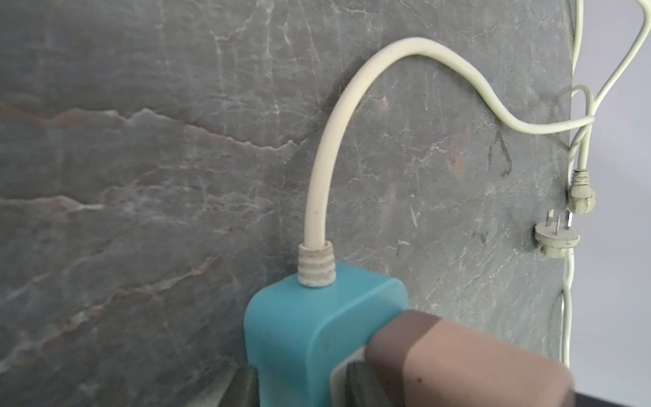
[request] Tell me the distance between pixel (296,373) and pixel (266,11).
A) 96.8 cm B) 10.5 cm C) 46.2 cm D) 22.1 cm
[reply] B)
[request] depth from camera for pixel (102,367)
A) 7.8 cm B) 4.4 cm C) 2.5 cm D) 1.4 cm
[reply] A)
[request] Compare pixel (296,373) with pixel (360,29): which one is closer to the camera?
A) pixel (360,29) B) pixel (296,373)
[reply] B)
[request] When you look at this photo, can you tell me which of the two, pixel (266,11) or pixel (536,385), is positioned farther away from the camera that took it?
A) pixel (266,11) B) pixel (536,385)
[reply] A)
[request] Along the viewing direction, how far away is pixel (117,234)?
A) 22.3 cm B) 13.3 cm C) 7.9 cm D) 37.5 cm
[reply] C)
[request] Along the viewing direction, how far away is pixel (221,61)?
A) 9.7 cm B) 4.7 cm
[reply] A)
